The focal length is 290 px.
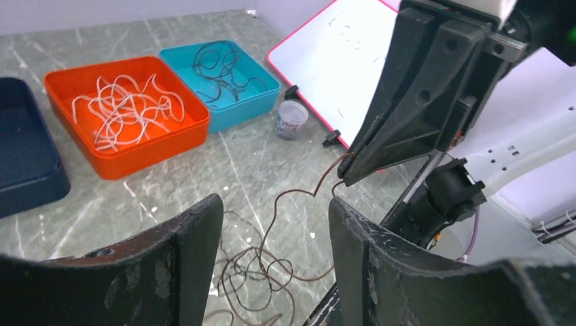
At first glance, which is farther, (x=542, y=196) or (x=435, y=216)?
(x=542, y=196)

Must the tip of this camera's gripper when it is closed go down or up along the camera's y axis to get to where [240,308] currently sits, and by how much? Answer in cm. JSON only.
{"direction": "down", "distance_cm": 16.7}

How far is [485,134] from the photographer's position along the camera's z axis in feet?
2.31

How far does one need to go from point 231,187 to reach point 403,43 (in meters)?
0.36

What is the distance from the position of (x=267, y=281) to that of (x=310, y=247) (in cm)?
9.1

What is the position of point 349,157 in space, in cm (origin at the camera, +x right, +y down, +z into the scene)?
(4.6, -0.6, 21.7)

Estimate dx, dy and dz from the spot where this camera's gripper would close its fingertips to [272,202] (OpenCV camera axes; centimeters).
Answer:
(-1.9, 4.5, 34.3)

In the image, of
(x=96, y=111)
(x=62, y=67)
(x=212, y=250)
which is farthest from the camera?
(x=62, y=67)

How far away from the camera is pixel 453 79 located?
0.583ft

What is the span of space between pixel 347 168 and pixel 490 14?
125 millimetres

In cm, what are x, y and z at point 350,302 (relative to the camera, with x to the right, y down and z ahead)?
(2.2, 4.7, 9.9)

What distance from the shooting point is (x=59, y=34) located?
1.866ft

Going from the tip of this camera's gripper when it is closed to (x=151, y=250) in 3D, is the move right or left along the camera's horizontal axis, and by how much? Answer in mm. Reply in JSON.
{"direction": "left", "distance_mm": 30}

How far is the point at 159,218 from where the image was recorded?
41.0 centimetres

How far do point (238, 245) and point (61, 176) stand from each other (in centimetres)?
24.3

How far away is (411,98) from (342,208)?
112 mm

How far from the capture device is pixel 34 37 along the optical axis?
54.3 centimetres

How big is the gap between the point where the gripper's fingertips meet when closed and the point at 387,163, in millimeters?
119

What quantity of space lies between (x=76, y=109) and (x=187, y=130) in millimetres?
187

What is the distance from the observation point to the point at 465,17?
16.9 centimetres

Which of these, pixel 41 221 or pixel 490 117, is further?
pixel 490 117

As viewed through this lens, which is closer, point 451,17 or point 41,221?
point 451,17

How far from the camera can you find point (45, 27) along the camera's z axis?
56.1 centimetres

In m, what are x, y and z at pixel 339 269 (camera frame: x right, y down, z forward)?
(0.021, 0.042, 0.119)

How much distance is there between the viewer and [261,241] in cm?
44.1

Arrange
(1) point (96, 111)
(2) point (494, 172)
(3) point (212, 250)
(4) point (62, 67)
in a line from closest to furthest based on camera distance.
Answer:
(3) point (212, 250) → (2) point (494, 172) → (1) point (96, 111) → (4) point (62, 67)

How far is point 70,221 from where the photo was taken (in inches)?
14.50
